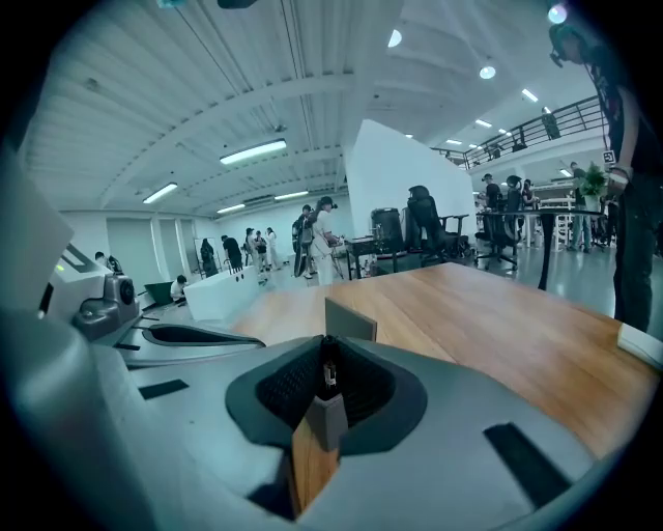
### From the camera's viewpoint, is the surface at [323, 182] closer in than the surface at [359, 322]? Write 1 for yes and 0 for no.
0

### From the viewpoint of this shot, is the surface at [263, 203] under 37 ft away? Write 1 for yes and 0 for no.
1

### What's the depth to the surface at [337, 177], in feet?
The depth is 14.4 ft.

